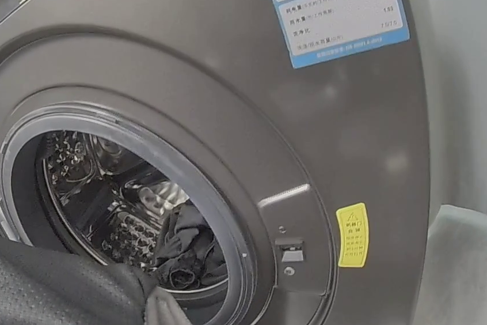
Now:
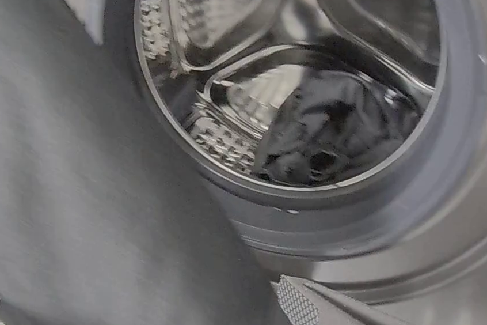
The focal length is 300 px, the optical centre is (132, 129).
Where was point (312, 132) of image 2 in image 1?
[186, 245]
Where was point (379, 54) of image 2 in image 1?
hidden
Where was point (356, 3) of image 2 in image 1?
hidden
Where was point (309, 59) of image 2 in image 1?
hidden
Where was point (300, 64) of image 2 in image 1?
hidden
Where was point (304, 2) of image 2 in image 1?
hidden
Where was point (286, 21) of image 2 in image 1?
hidden
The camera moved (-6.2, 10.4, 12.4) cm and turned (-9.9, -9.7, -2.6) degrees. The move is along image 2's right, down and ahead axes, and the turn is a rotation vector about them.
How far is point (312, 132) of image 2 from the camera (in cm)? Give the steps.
In image 1: (186, 245)
Lens distortion: too large to triangulate
Depth ≈ 32.4 cm
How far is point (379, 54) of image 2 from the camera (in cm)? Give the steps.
In image 1: hidden, so can't triangulate
Depth ≈ 35.0 cm
